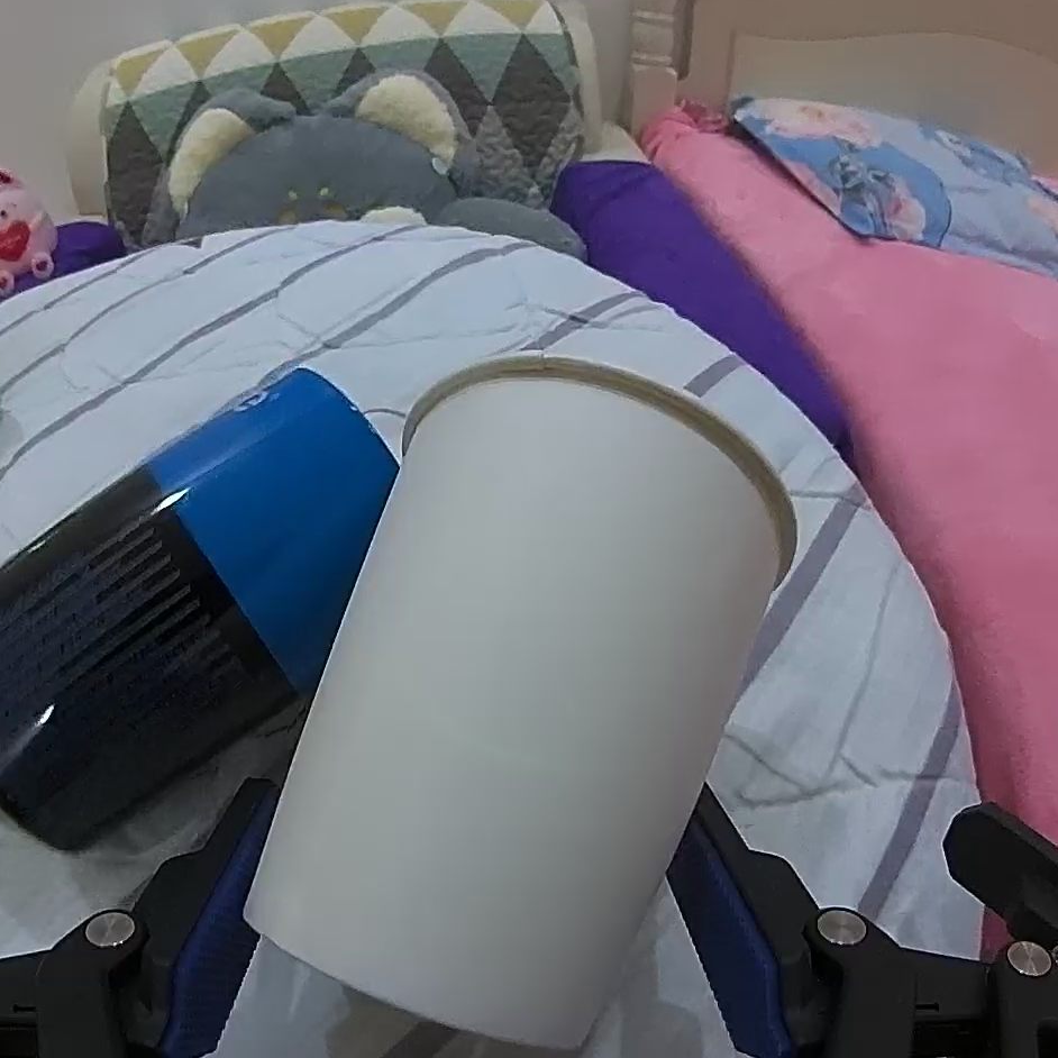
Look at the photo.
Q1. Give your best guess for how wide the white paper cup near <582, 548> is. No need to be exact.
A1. 6 cm.

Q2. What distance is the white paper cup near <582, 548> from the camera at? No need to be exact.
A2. 8 cm.

